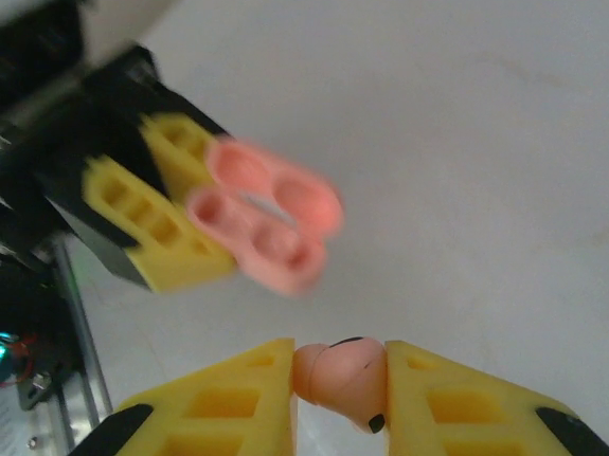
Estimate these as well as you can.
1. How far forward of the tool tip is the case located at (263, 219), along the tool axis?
7.3 cm.
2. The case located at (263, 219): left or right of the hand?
Left.
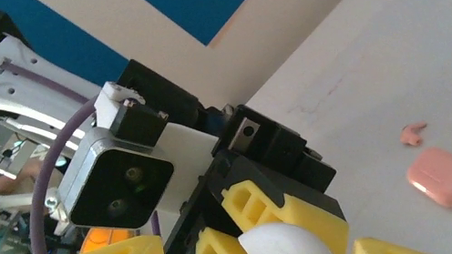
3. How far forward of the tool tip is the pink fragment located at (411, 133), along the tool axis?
27.1 cm.
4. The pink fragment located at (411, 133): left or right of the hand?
Right.
